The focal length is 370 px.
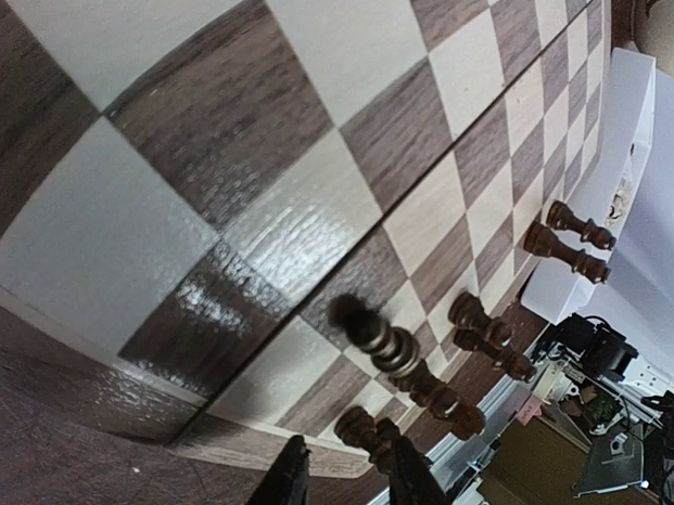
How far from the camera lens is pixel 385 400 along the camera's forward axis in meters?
0.15

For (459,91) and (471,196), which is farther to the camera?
(471,196)

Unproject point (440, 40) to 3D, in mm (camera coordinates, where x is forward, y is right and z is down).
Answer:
(75, 24, -51)

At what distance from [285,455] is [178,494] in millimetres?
94

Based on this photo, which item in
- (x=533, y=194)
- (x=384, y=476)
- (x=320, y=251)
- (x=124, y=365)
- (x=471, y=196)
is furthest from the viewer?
(x=384, y=476)

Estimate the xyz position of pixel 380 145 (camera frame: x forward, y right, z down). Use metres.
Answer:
(0.079, 0.010, -0.024)

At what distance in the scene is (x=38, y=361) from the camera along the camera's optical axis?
0.158ft

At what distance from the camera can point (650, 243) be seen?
0.54 metres

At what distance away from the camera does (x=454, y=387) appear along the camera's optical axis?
298 millimetres

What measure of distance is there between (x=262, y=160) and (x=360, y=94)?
0.03m

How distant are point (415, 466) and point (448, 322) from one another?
85 millimetres

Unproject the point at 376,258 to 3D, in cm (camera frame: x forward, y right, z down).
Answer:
(9.6, 1.0, 0.2)

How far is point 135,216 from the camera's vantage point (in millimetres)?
52

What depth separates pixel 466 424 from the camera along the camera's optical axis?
14.3cm

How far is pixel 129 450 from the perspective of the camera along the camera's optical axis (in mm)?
100

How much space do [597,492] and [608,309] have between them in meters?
0.49

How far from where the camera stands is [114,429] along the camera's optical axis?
0.210 feet

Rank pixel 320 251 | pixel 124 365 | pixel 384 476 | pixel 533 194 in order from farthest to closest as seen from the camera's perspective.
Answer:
pixel 384 476 → pixel 533 194 → pixel 320 251 → pixel 124 365

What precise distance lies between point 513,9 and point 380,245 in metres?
0.09

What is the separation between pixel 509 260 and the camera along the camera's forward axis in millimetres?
171

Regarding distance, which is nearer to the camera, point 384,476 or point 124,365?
point 124,365

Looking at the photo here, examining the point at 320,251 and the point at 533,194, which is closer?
the point at 320,251

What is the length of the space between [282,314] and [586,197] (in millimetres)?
291
